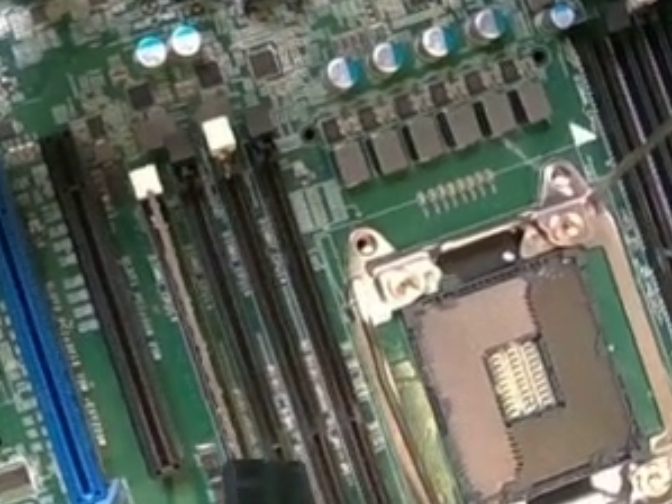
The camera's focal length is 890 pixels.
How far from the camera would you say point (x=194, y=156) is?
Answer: 211mm
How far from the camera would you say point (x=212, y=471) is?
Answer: 235mm
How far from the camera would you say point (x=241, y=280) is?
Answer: 233mm
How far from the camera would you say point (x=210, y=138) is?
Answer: 211mm
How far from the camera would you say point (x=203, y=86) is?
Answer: 229mm
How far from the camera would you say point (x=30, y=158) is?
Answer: 221mm
